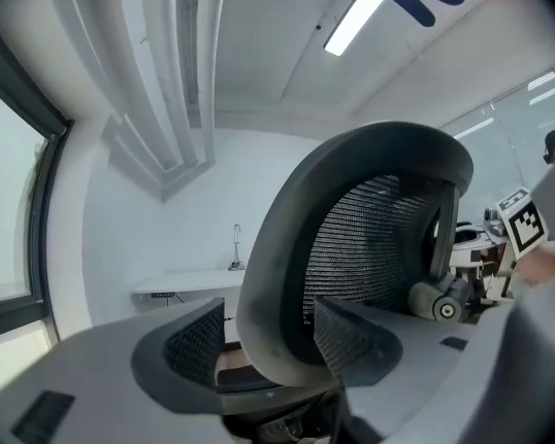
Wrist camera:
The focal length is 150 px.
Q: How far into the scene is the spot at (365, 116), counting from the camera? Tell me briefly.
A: Close to 2.44 metres.
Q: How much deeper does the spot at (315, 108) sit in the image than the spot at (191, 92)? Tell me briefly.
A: Something like 0.78 metres.
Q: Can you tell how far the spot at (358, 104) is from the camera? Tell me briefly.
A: About 2.31 metres.
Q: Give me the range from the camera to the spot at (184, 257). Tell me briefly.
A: Depth: 1.32 metres.
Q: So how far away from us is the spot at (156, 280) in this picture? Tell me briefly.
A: Roughly 0.91 metres.
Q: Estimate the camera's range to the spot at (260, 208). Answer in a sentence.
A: That's 1.65 metres.
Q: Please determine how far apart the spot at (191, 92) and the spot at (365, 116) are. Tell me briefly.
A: About 2.96 metres, straight-line.
